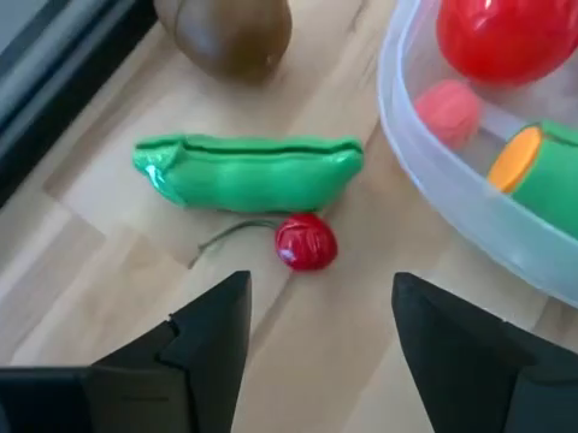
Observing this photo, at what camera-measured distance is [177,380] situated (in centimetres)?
5.5

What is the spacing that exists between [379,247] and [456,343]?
0.311 feet

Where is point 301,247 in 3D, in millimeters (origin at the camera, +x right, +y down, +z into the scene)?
(5, 12, 151)

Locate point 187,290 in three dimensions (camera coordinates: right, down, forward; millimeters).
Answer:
(-44, 32, 168)

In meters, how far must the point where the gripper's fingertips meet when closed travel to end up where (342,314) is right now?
0.056

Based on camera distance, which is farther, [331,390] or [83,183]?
[83,183]

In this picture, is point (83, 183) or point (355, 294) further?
point (83, 183)

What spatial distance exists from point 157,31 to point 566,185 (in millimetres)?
199

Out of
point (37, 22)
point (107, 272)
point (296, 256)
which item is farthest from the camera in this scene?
point (37, 22)

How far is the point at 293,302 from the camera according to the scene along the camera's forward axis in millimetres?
163

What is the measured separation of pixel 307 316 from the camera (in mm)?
161

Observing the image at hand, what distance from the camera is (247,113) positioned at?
0.624 ft

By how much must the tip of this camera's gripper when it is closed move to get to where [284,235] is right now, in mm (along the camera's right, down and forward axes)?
(-11, -13, 44)

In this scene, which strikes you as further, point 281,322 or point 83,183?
point 83,183

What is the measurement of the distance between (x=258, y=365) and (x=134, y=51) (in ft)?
0.557

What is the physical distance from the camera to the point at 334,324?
159 mm

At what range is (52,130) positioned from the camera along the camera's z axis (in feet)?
0.622

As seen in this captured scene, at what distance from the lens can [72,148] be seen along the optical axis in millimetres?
191

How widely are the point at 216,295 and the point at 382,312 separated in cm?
9.2

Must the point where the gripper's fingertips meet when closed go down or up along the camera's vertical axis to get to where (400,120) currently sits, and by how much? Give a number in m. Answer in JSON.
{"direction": "up", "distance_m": 0.053}

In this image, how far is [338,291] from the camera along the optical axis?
0.163 meters

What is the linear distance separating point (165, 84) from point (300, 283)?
0.399 feet

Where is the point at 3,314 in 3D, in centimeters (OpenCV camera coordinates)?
(-12.7, 4.4, 17.0)

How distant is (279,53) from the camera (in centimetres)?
17.6

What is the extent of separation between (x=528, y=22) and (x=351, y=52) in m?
0.081

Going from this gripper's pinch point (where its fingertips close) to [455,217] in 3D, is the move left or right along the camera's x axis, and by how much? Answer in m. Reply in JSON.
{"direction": "right", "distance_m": 0.044}

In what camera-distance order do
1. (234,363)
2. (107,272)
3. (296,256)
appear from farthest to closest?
(107,272) > (296,256) > (234,363)
